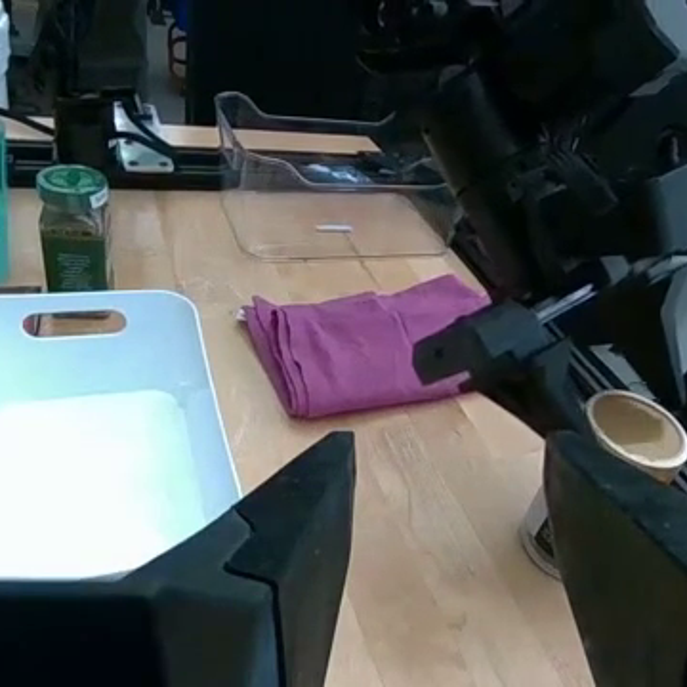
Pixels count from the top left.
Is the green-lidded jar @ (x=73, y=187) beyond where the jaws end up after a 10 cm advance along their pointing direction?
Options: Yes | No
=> Yes
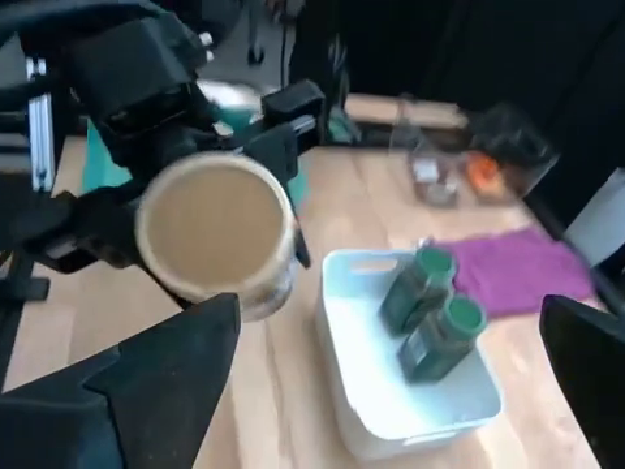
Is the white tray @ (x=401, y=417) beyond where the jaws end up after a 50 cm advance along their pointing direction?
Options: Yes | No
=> No
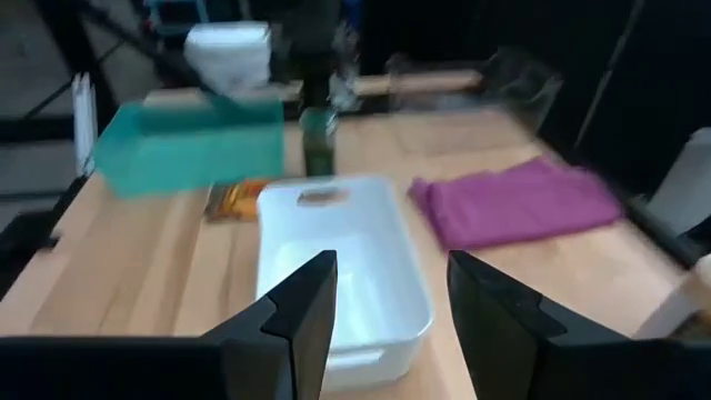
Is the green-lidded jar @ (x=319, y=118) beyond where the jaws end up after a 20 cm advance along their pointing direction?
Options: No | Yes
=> Yes
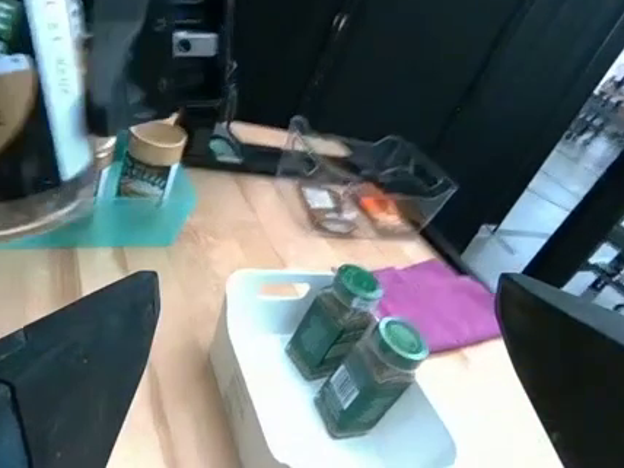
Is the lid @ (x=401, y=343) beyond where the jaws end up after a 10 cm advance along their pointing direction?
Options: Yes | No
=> Yes
